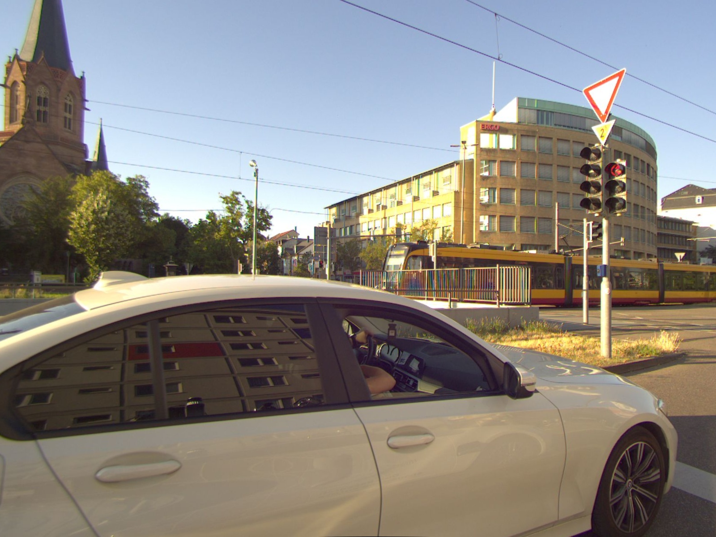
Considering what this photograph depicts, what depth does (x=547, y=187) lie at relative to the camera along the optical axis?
2311 inches

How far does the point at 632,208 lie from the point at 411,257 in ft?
199

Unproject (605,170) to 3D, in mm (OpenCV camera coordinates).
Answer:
(4091, -1546, 7101)

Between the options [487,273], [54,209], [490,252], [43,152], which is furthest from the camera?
[43,152]

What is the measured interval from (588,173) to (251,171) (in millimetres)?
37582

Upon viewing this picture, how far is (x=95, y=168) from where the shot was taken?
54400 millimetres

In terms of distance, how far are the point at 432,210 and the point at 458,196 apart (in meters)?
5.31

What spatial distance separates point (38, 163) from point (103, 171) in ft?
86.0

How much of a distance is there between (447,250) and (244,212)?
39012mm

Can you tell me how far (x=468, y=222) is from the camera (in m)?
69.0

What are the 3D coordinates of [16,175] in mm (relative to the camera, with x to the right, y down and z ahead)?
(-55160, -14501, 74009)

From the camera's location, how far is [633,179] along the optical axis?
67205mm

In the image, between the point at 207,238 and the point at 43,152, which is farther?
the point at 43,152

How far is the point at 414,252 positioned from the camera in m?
22.3

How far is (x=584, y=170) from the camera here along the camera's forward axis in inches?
286

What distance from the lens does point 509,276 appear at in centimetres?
1242

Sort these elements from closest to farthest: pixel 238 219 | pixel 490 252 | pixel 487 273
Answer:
1. pixel 487 273
2. pixel 490 252
3. pixel 238 219

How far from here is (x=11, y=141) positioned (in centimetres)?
7321

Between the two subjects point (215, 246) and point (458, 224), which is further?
point (458, 224)

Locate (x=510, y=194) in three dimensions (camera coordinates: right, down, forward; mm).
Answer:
(20352, -9474, 57811)

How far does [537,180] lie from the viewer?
5825 centimetres

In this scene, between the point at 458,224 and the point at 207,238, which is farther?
the point at 458,224

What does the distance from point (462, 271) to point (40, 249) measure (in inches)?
2369
